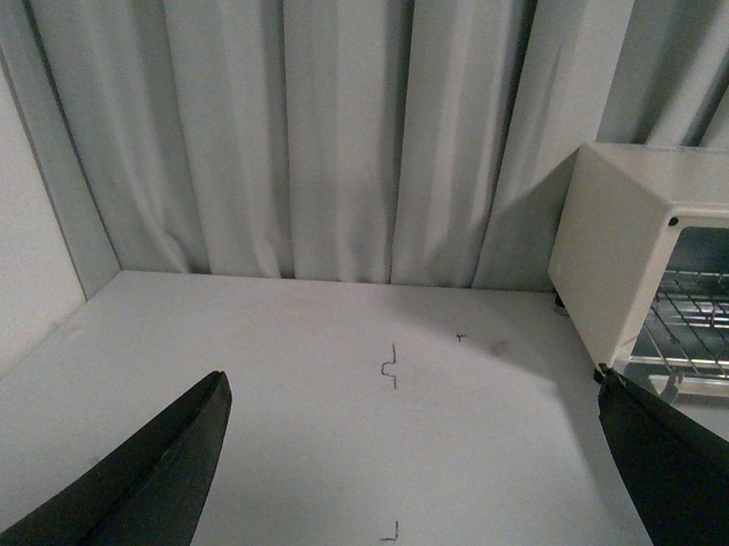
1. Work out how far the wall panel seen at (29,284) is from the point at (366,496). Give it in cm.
around 43.1 centimeters
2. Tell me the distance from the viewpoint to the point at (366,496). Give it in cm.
around 36.5 centimeters
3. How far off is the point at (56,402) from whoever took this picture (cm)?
around 44.3 centimeters
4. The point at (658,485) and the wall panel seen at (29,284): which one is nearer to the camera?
the point at (658,485)
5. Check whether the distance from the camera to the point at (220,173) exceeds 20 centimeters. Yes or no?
yes
